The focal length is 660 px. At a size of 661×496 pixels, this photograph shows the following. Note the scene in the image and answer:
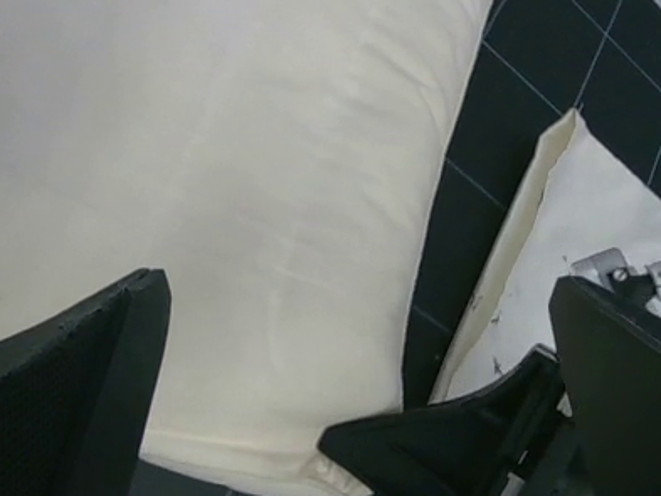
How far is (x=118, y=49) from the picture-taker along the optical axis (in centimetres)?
31.6

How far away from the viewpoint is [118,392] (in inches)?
4.80

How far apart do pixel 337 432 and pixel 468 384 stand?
6.38 inches

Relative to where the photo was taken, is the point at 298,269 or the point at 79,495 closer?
the point at 79,495

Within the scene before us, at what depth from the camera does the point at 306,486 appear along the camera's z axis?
0.328 m

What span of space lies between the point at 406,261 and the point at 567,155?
0.233m

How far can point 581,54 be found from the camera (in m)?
0.553

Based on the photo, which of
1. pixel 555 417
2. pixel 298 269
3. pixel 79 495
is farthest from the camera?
pixel 298 269

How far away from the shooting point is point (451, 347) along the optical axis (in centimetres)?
45.7

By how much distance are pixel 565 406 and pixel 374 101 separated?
18.7cm

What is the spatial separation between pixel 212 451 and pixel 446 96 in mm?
230

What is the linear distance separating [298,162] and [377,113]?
0.183 ft

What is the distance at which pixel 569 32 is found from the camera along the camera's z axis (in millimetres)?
549

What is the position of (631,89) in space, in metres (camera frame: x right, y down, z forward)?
(0.275, -0.144, 0.576)

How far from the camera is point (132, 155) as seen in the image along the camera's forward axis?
0.315 m

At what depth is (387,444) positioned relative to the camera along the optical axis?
0.316 metres

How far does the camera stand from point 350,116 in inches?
14.09

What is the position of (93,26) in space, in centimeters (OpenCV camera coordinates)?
(-11.2, -10.5, 31.4)

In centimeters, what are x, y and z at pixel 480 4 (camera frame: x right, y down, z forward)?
(9.4, -15.4, 40.1)

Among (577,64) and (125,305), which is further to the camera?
(577,64)

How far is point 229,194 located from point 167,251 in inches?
1.61

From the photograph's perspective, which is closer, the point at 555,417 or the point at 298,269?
the point at 555,417

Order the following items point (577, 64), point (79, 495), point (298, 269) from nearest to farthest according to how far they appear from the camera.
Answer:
1. point (79, 495)
2. point (298, 269)
3. point (577, 64)
